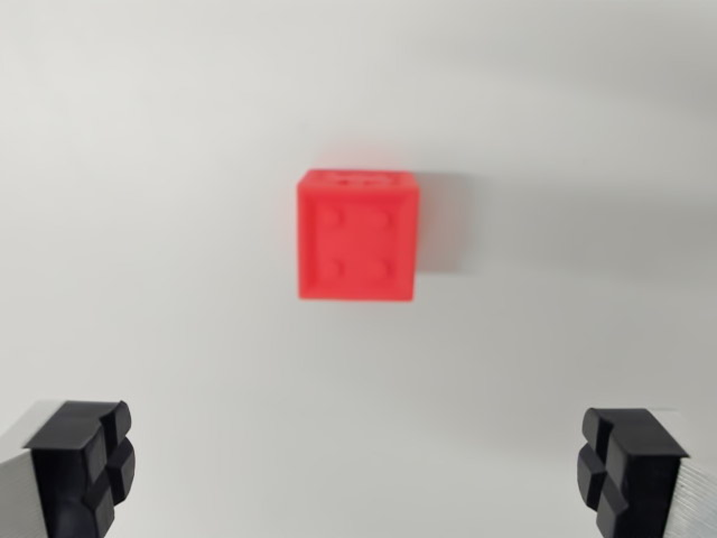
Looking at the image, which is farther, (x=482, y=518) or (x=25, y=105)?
(x=482, y=518)

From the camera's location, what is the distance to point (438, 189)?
0.296m

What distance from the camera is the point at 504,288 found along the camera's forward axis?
0.311m

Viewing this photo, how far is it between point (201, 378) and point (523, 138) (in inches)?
8.68

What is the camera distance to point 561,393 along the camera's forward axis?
330 millimetres

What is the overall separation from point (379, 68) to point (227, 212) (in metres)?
0.107

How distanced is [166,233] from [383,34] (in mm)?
151

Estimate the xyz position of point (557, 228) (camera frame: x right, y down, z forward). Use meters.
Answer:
(0.101, -0.023, 0.302)

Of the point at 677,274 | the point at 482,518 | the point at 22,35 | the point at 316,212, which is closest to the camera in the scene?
the point at 316,212

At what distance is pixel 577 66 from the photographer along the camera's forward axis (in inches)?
10.98

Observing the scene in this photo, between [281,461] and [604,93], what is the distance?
0.887 ft

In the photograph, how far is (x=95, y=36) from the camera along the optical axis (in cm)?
27.5

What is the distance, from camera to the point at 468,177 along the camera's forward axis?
0.966 feet

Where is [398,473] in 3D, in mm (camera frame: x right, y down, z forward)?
(19, 123, 345)

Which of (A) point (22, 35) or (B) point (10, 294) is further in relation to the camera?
(B) point (10, 294)

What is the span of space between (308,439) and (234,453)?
0.045 m

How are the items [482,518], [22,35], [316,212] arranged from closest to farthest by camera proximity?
[316,212] < [22,35] < [482,518]

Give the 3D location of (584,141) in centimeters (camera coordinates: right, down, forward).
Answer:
(11.0, -6.5, 28.9)

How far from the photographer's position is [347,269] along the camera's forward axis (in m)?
0.257

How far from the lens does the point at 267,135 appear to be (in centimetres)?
28.8

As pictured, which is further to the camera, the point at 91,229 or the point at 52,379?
the point at 52,379

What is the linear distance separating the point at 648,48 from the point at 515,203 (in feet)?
0.311

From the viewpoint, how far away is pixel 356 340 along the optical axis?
0.320 m
